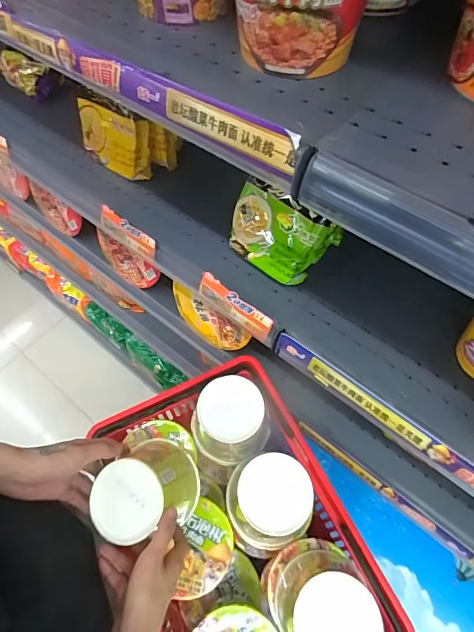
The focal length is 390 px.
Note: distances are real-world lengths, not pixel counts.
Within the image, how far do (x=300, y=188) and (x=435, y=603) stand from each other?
0.81 m

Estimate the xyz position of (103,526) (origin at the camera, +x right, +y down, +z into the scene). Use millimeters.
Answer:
(-172, 272, 504)

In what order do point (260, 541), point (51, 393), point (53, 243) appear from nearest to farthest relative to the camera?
point (260, 541), point (53, 243), point (51, 393)

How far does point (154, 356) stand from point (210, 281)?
2.316 ft

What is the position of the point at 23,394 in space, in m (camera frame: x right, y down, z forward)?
(-0.826, 0.304, 1.508)

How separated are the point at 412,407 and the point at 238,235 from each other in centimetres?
32.8

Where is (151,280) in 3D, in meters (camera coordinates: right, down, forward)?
(-0.180, -0.074, 0.825)

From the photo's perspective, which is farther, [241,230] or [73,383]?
[73,383]

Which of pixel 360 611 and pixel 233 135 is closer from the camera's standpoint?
pixel 233 135

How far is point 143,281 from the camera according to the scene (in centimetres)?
83.4

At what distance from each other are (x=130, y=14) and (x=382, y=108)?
0.28 meters

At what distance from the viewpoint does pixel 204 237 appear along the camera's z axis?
2.069 feet

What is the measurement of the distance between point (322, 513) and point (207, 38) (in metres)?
0.66

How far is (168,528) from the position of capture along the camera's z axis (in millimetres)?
481

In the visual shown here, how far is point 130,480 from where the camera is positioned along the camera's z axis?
515 millimetres

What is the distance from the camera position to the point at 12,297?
5.433ft

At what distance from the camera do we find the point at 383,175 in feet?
0.91

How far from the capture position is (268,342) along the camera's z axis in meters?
0.56

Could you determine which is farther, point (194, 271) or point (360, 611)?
point (194, 271)

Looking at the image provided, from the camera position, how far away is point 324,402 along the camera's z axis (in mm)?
729

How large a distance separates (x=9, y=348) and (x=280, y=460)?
1.45m

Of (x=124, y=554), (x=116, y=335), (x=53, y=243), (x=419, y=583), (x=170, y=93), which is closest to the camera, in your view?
(x=170, y=93)

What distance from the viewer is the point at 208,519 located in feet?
1.97
